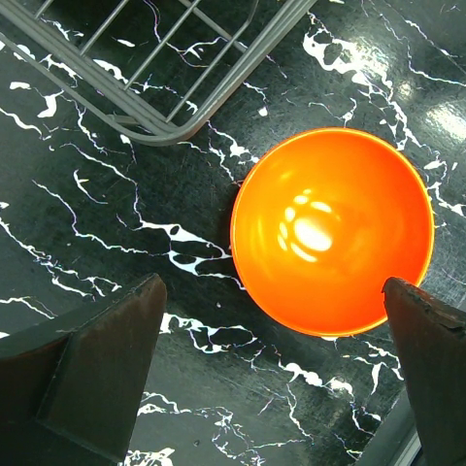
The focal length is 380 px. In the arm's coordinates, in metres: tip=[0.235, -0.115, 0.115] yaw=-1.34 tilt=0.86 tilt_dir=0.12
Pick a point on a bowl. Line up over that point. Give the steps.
Bowl: pixel (331, 231)
Where the gripper would land: (262, 269)
Error right in the picture ≈ 0.044 m
Error up in the picture ≈ 0.021 m
Picture right, in the arm's axes = (cos(yaw), sin(yaw)) = (cos(-1.34), sin(-1.34)) = (0.229, -0.973)
Picture up, in the arm's axes = (-sin(yaw), cos(yaw)) = (0.973, 0.229)
Move = error right × picture right + error up × picture up = 0.044 × (0.229, -0.973) + 0.021 × (0.973, 0.229) = (0.031, -0.038) m
Goal = tip + move = (0.235, -0.115) + (0.031, -0.038) = (0.266, -0.153) m
Distance to move = √(0.031² + (-0.038)²) = 0.049 m
Lined up before moving (within 0.02 m)? 0.049 ≥ 0.02, so no
